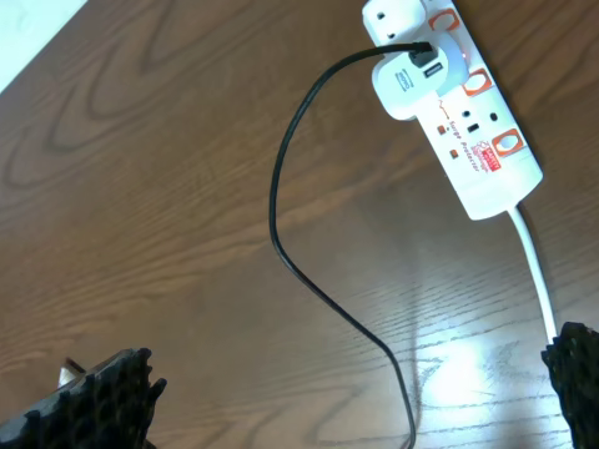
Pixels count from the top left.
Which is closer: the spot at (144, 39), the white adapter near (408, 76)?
the white adapter near (408, 76)

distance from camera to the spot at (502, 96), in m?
0.307 meters

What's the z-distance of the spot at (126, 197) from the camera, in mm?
522 millimeters

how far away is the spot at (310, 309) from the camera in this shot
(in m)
0.437 meters

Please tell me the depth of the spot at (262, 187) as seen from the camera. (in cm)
43.5 centimeters

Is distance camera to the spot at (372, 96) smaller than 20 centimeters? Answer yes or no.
no

